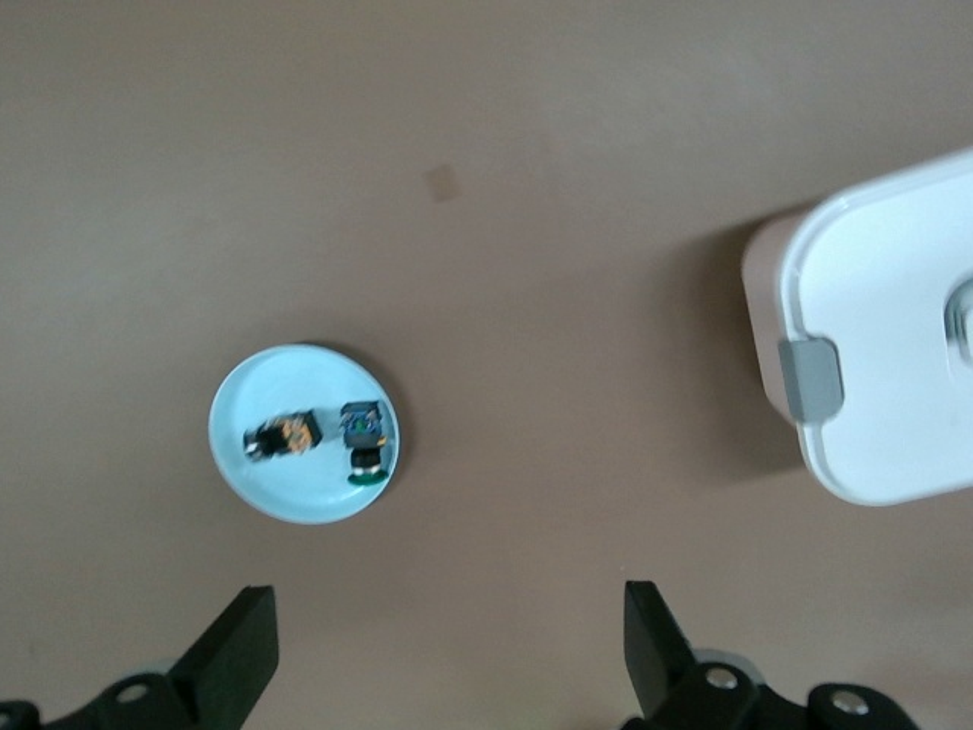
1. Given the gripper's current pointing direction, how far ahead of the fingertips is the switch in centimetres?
39.5 centimetres.
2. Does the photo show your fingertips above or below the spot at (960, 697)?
The fingertips appear above the spot at (960, 697) in the photo.
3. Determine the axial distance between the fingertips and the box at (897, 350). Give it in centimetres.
It's 25.0 centimetres.
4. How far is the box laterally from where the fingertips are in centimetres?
29.4 centimetres to the right, roughly.
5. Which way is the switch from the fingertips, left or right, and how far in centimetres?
About 18.3 centimetres to the left.
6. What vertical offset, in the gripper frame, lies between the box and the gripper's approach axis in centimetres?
Move 5.5 centimetres up.
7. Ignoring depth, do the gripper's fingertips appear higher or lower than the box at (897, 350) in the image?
In the image, the gripper's fingertips appear lower than the box at (897, 350).
